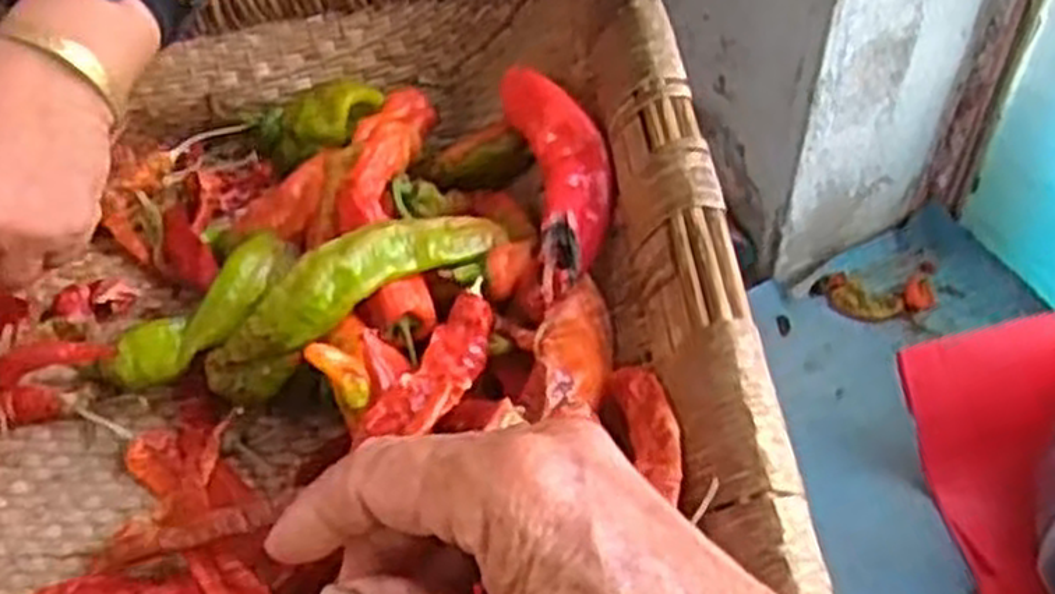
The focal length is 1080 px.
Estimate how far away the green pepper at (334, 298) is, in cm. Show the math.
Edge pixels: (215, 394), (481, 218)
Real size ≈ 12.8 cm
Size in the image = √((481 - 215)² + (394 - 218)²) = 319 px
Distance from the camera = focal length · real size / size in the image = 1080 · 12.8 / 319 = 43.3 cm
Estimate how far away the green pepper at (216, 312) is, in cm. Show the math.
Edge pixels: (116, 384), (295, 246)
Real size ≈ 9.5 cm
Size in the image = √((295 - 116)² + (384 - 246)²) = 226 px
Distance from the camera = focal length · real size / size in the image = 1080 · 9.5 / 226 = 45.4 cm
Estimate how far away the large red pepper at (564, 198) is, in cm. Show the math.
Edge pixels: (531, 68), (575, 279)
Real size ≈ 9.1 cm
Size in the image = √((575 - 531)² + (279 - 68)²) = 216 px
Distance from the camera = focal length · real size / size in the image = 1080 · 9.1 / 216 = 45.5 cm
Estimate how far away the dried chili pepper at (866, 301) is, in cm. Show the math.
Edge pixels: (813, 292), (934, 292)
Real size ≈ 12.0 cm
Size in the image = 934 - 813 = 121 px
Distance from the camera = focal length · real size / size in the image = 1080 · 12.0 / 121 = 107.1 cm
